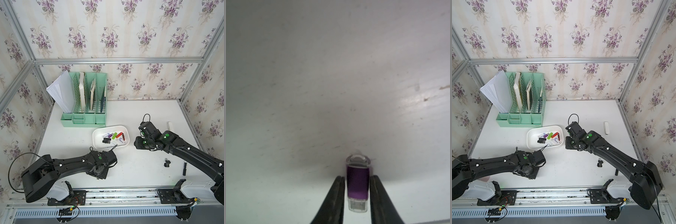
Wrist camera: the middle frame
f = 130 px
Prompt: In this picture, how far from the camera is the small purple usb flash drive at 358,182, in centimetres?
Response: 9.4 centimetres

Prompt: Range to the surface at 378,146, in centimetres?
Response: 8.4 centimetres

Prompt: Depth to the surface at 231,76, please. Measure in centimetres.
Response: 8.5 centimetres

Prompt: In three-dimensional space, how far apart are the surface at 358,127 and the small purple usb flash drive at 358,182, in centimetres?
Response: 4.2 centimetres

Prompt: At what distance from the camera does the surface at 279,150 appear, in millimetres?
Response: 102 millimetres

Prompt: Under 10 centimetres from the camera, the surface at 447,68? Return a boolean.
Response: true

